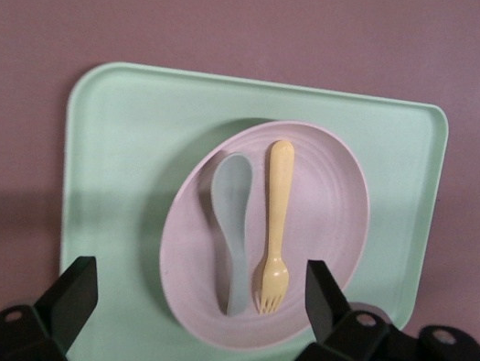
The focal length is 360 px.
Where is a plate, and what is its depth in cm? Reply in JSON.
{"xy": [327, 216], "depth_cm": 32.7}
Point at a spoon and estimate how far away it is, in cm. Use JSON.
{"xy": [232, 175], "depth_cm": 26.2}
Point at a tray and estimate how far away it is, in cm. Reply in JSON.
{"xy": [143, 123], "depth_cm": 24.9}
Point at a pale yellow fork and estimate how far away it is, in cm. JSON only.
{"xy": [274, 278], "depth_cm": 30.6}
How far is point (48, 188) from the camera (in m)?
0.233
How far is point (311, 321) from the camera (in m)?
0.140
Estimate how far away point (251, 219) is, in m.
0.295
